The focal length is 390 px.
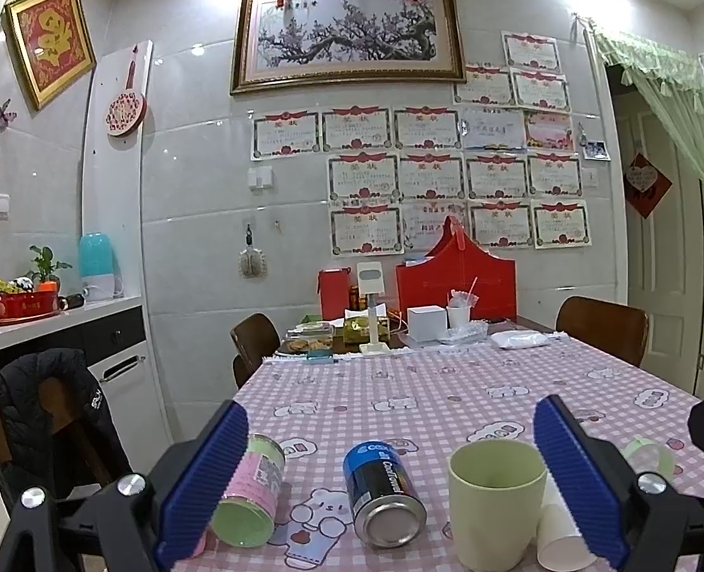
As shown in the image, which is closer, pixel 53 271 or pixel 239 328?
pixel 239 328

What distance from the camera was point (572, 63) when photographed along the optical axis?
1.404m

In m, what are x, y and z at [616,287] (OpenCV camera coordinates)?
(1.193, -0.001, 1.488)

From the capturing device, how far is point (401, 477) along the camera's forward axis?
0.336m

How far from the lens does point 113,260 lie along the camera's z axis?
149.1cm

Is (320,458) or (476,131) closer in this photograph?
(320,458)

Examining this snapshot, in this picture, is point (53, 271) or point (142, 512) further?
point (53, 271)

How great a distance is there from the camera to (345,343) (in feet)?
3.699

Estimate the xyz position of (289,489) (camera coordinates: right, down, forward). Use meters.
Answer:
(-0.079, 0.239, 0.417)

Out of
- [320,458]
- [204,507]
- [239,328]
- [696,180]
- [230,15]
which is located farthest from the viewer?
[696,180]

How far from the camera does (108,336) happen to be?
125.5 centimetres

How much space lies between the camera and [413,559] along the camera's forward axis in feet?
0.931

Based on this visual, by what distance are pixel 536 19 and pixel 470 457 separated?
194.8 centimetres

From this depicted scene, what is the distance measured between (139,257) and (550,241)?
1742 millimetres

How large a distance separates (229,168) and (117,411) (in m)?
1.045

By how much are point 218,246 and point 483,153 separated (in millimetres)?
1134

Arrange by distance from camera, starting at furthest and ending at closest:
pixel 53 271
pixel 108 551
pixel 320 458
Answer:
pixel 53 271
pixel 320 458
pixel 108 551

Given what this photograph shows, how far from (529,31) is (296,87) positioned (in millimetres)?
1105

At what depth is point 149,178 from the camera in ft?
4.929

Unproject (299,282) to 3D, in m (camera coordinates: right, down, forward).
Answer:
(-0.203, -0.013, 1.523)

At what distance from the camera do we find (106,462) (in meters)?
0.899

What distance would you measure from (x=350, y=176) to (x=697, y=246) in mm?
2064

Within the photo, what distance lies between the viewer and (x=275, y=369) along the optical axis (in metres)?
0.917
